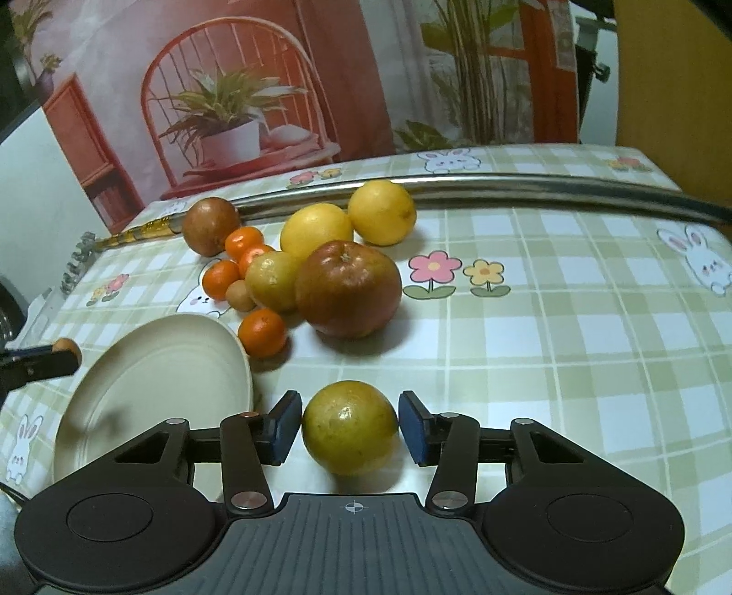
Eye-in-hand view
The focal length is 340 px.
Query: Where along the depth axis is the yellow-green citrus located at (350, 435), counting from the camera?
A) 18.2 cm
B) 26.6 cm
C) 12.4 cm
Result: C)
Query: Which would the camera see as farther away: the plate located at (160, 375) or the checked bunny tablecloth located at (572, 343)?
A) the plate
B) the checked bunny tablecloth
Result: A)
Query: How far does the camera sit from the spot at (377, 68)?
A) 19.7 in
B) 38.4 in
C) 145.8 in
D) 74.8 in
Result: A)
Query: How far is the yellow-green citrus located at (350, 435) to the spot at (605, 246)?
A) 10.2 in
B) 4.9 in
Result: A)
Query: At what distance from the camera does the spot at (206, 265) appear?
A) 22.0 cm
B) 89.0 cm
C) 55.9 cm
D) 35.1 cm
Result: D)
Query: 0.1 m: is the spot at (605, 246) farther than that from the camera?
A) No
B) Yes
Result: B)
